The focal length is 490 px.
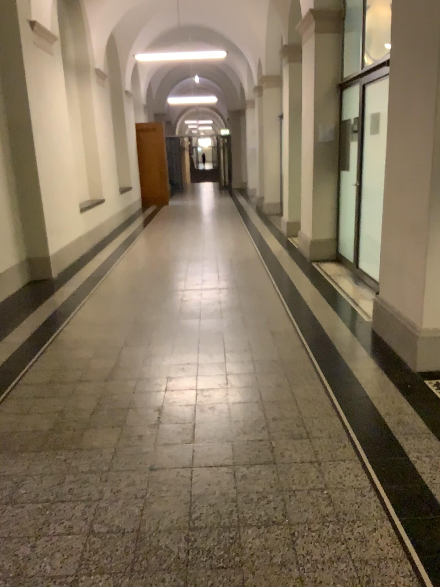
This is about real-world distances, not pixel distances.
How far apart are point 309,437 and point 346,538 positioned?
2.29 feet

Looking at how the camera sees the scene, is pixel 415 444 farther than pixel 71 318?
No

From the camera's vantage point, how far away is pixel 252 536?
6.30 feet

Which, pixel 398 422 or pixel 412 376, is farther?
pixel 412 376

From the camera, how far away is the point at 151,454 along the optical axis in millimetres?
2477

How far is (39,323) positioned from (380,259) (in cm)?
299

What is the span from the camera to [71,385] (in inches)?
128

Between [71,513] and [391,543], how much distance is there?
130cm

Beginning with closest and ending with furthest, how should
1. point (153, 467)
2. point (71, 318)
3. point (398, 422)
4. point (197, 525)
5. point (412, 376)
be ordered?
point (197, 525) < point (153, 467) < point (398, 422) < point (412, 376) < point (71, 318)

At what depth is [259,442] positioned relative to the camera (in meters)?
2.54

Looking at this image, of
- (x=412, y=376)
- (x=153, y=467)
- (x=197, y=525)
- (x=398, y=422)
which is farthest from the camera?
(x=412, y=376)

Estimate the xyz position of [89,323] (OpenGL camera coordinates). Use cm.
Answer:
(-120, -29, -447)

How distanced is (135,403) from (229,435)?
0.68 metres

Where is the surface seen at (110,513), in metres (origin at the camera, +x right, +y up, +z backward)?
(-0.47, -0.94, -2.08)

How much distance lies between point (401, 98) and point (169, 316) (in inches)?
102

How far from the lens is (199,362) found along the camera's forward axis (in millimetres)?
3541

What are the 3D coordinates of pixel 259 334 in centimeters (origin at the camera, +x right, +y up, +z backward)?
(31, -35, -402)

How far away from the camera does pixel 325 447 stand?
2.48 metres

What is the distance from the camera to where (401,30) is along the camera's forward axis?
3.03 m

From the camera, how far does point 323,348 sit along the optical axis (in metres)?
3.71

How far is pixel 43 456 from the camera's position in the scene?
8.17 feet

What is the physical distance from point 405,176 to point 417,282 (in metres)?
0.72

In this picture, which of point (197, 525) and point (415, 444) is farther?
point (415, 444)
